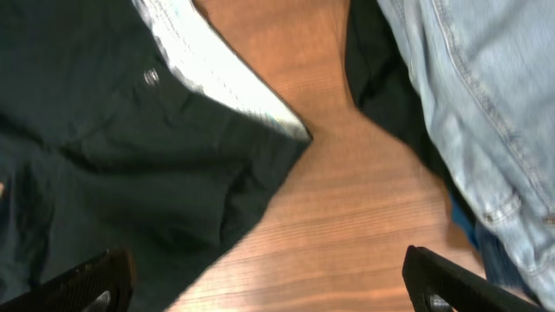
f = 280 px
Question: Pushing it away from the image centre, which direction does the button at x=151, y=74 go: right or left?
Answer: left

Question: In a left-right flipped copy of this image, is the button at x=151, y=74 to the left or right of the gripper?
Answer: right

